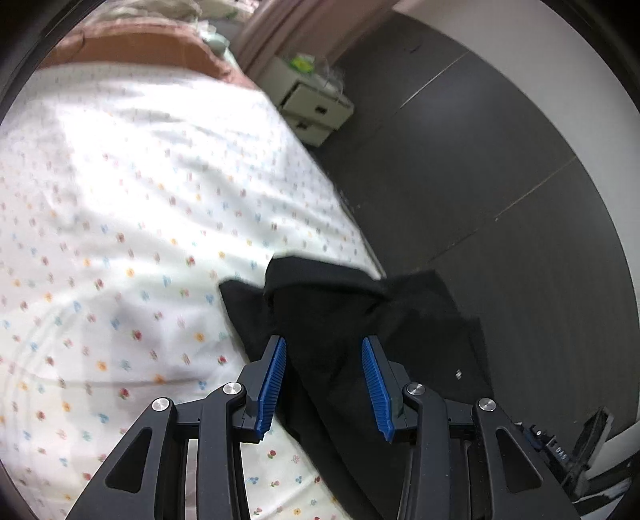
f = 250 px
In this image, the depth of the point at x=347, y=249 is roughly 35.3 centimeters.
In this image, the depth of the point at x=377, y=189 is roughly 111.6 centimeters.
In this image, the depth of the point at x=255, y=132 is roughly 34.1 centimeters.
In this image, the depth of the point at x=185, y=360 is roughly 14.9 centimeters.
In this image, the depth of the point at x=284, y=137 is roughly 39.0 centimeters.
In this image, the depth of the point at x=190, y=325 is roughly 16.4 centimeters.
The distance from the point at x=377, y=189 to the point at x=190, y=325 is 112.3 centimeters.
